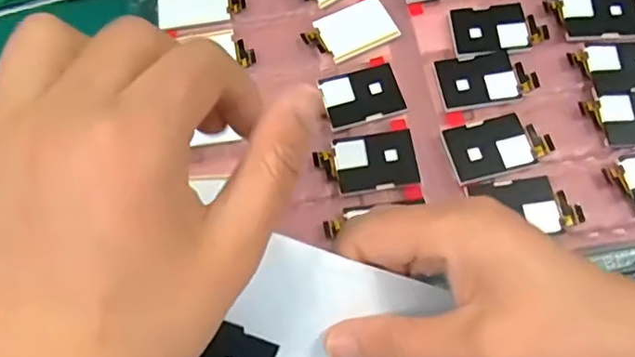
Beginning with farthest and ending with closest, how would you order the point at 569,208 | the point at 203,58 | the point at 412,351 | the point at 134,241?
the point at 569,208, the point at 412,351, the point at 203,58, the point at 134,241

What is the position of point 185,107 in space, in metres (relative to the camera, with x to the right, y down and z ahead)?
(-0.038, -0.020, 0.158)

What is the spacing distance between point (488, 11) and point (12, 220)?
0.308 metres

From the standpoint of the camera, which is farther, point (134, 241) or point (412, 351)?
point (412, 351)

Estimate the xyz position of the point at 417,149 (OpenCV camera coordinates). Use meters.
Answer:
(0.059, -0.017, 0.325)

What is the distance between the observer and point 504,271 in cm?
18.1

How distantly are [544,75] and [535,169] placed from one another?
6.4 cm

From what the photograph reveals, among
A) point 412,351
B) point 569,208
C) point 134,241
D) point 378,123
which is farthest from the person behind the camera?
point 378,123

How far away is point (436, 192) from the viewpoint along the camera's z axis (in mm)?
314

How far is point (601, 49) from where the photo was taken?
0.341 metres

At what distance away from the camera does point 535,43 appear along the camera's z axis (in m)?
0.348

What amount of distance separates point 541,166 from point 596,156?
0.115 feet

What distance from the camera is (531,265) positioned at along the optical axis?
0.181 m

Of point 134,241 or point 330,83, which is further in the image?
point 330,83

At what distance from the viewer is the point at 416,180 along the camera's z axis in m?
0.314

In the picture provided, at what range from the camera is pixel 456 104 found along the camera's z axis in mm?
336

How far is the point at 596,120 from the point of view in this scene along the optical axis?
0.322 meters

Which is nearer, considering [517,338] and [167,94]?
[167,94]

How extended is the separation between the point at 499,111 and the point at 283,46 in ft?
0.462

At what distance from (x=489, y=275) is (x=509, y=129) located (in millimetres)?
165

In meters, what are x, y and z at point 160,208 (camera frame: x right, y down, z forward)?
(-0.041, 0.008, 0.145)

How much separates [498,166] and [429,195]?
4.4cm

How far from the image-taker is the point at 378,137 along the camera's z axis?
327 mm
